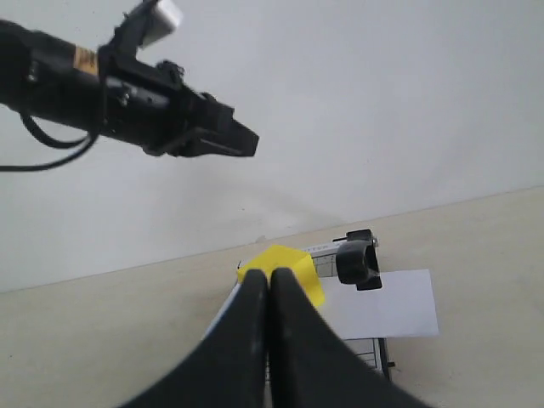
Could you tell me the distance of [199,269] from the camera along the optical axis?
2.371ft

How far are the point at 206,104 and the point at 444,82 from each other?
1.340ft

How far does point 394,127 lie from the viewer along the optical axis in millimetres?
631

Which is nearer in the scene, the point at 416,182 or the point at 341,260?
the point at 341,260

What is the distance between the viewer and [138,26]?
31.4cm

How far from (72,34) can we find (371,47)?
45.1 centimetres

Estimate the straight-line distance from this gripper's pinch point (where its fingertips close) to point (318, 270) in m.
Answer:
0.417

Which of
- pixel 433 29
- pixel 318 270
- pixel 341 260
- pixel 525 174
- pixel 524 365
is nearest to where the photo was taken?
pixel 341 260

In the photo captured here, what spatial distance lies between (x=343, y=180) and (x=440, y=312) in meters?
0.278

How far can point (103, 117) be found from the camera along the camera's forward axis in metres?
0.295

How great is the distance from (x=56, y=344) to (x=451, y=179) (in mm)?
649

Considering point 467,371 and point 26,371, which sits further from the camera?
point 26,371

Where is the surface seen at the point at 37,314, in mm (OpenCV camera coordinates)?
(-414, 229, 752)

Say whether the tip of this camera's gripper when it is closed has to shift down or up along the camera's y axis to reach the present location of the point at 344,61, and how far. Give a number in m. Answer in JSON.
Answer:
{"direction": "up", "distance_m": 0.211}

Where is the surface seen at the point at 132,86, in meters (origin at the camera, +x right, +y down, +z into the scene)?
(-0.099, -0.072, 0.301)

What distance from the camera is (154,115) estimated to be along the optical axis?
0.316 m

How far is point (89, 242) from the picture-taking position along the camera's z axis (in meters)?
0.809

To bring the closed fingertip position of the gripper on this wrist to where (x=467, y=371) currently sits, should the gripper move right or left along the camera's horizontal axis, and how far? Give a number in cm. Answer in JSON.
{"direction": "right", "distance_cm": 17.2}

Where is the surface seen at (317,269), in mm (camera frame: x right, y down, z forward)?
(59, 105, 532)

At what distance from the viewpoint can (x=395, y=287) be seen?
0.441 metres

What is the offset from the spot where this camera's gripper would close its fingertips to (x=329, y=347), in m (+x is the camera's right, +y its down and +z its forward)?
(0.011, -0.002, -0.043)

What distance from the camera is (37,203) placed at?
791mm

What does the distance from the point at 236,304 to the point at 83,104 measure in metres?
0.239

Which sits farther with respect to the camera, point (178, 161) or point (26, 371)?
point (178, 161)

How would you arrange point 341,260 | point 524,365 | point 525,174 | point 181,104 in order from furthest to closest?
point 525,174
point 524,365
point 181,104
point 341,260

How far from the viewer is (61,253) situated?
0.831 meters

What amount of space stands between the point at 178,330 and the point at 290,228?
0.257 meters
